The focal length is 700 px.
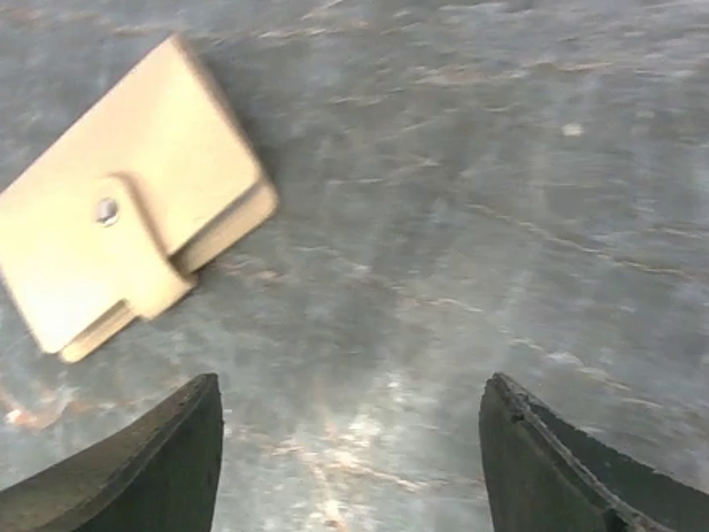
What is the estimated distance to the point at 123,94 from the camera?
0.257 metres

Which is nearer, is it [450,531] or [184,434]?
[184,434]

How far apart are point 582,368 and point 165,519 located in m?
0.133

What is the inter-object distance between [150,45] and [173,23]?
1.3 centimetres

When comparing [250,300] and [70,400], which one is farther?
[70,400]

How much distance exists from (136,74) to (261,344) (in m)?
0.109

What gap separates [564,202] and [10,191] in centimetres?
20.6

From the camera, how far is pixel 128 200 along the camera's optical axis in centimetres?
24.2

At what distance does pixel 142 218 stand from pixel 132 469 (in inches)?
6.33

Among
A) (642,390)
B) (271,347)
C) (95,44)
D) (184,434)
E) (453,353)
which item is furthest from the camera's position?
(95,44)

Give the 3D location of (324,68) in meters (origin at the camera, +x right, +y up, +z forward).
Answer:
(-0.010, 0.069, 0.248)

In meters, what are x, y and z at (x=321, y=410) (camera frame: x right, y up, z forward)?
(-0.011, -0.047, 0.224)

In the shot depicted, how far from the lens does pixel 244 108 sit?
0.846ft

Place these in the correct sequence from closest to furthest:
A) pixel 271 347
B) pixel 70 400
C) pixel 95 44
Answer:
pixel 271 347, pixel 70 400, pixel 95 44

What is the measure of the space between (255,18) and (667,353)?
0.184 m

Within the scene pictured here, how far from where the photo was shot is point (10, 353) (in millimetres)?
282

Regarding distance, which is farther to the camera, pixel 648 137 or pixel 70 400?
pixel 70 400

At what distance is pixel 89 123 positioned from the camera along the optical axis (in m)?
0.260

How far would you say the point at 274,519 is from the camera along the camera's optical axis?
22.4 cm

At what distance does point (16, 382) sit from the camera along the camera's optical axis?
0.912 feet

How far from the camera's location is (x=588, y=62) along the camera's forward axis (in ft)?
0.695

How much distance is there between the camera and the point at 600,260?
0.200 metres

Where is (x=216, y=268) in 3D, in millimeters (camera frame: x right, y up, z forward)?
(-49, -1, 250)
